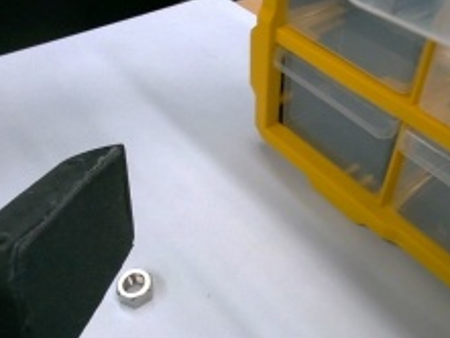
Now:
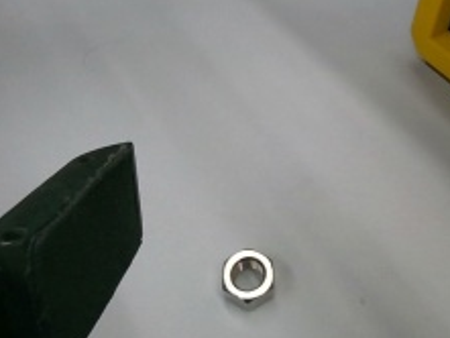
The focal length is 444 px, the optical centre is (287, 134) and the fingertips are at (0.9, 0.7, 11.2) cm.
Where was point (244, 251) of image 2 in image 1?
[132, 269]
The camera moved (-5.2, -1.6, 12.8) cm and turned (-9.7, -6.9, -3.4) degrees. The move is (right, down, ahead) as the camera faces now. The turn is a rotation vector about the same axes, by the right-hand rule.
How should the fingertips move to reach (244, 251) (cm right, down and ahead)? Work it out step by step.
Same point in image 1: (132, 269)
Lens distortion: small
With the camera's turn undone = (132, 269) rotated by (9.7, 6.9, 3.4) degrees = (189, 180)
Parallax in y = 180 - 251 = -71 px
Pixels from centre = 180 - 134 = 46 px
Depth = (focal length * move down - pixels from centre * move ahead) / parallax = (444 * (-1.6) - 46 * 12.8) / (-71) = (-710.4 - 588.8) / (-71) = -1299.2 / (-71) = 18.3 cm
Right of the camera = (x - centre x) * depth / focal length = (244 - 287) * 18.3 / 444 = -1.8 cm
Down from the camera = (y - centre y) * depth / focal length = (251 - 134) * 18.3 / 444 = 4.8 cm
Offset = (right, down, depth) - fingertips = (-1.8, 4.8, 18.3) - (0.9, 0.7, 11.2) = (-2.7, 4.1, 7.1) cm
Between the fingers? no
